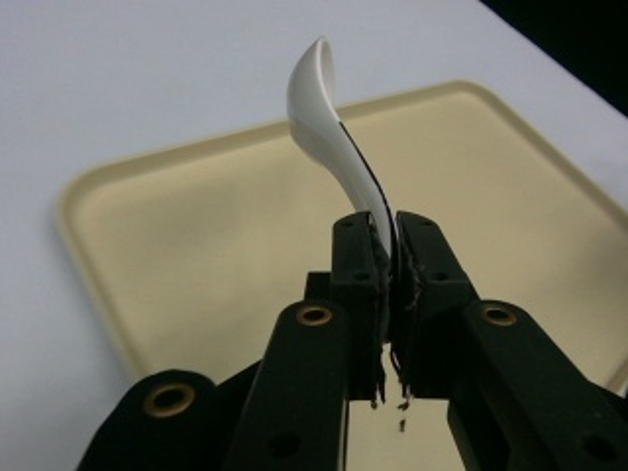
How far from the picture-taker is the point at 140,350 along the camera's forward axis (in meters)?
0.199

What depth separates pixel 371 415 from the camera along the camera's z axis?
205mm

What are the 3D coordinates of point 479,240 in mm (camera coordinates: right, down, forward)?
(117, 4, 294)

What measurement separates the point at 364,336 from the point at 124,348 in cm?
15.1

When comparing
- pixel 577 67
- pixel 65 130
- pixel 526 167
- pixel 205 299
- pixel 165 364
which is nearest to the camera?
pixel 165 364

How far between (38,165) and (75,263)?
0.248ft

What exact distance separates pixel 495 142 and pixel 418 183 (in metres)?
0.112

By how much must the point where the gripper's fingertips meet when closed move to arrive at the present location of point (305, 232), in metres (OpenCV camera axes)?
(-0.022, -0.009, 0.148)

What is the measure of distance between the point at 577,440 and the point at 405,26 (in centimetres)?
49.4

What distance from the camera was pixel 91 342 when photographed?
0.651ft

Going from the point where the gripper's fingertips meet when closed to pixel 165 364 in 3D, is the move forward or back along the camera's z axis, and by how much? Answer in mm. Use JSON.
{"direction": "forward", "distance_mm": 85}

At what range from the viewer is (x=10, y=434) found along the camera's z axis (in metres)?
0.171

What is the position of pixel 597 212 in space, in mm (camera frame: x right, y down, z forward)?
(243, -19, 348)

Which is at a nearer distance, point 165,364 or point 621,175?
point 165,364

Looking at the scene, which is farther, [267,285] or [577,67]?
[577,67]

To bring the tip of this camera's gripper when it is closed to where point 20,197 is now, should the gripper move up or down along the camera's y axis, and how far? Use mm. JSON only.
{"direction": "up", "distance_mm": 28}

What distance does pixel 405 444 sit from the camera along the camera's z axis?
0.659 feet

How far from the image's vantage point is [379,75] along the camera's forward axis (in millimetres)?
391

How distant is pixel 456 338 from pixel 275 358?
1.33 inches

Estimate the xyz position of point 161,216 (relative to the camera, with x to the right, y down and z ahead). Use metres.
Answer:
(-0.084, -0.010, 0.243)

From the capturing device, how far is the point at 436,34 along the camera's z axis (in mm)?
473

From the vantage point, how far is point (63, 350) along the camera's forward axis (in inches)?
7.61

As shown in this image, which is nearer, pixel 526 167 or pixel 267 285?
pixel 267 285

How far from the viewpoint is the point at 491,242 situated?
0.972ft

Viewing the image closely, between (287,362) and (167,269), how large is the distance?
17.8cm

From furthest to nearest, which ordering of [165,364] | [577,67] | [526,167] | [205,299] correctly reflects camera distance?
[577,67] > [526,167] > [205,299] > [165,364]

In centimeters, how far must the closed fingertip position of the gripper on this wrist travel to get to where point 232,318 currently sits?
12.5
